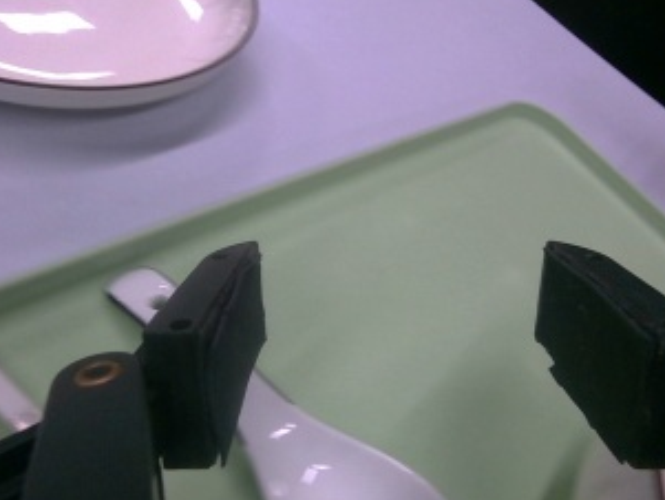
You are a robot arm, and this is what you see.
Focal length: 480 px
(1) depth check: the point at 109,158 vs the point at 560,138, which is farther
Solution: The point at 560,138.
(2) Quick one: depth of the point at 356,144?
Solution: About 10.0 inches.
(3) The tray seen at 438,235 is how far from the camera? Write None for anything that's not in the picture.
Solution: About 9.0 inches.
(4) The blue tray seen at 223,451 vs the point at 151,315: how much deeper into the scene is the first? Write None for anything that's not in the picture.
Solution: None
